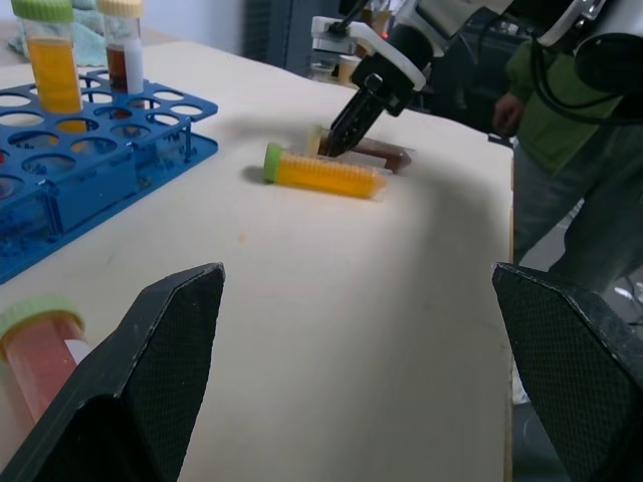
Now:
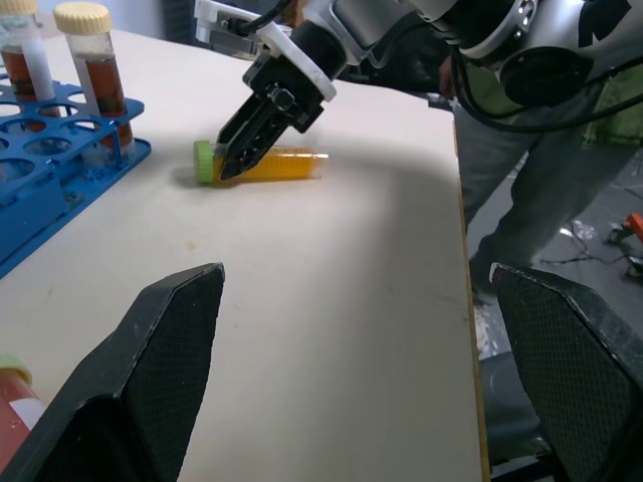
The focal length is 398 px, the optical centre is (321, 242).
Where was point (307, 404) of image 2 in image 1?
[330, 398]
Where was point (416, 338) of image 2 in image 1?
[449, 356]
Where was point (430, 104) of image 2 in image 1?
[490, 139]
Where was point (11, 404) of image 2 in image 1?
[66, 342]
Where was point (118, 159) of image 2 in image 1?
[187, 152]
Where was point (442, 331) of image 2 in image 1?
[477, 354]
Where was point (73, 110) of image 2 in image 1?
[156, 105]
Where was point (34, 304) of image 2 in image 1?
[96, 267]
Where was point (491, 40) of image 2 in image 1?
moved
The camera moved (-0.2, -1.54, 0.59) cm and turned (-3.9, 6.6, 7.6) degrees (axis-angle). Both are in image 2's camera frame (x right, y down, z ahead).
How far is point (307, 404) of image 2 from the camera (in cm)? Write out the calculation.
Same point in image 1: (330, 398)
Lens distortion: small
With the camera's turn undone = (330, 398) rotated by (3.9, -6.6, -7.6) degrees = (303, 368)
Shift in y = 368 − 404 = -36 px
Pixels from centre = 368 − 242 = 126 px
Depth = (focal length × move down − pixels from centre × move ahead) ÷ shift = (398 × (-1.54) − 126 × 0.59) ÷ (-36) = (-612.92 − 74.34) ÷ (-36) = -687.26 ÷ (-36) = 19.1 cm
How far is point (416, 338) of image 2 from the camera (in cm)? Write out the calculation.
Same point in image 1: (449, 356)
Lens distortion: small
With the camera's turn undone = (449, 356) rotated by (3.9, -6.6, -7.6) degrees = (410, 310)
Shift in y = 310 − 338 = -28 px
Pixels from centre = 310 − 242 = 68 px
Depth = (focal length × move down − pixels from centre × move ahead) ÷ shift = (398 × (-1.54) − 68 × 0.59) ÷ (-28) = (-612.92 − 40.12) ÷ (-28) = -653.04 ÷ (-28) = 23.3 cm
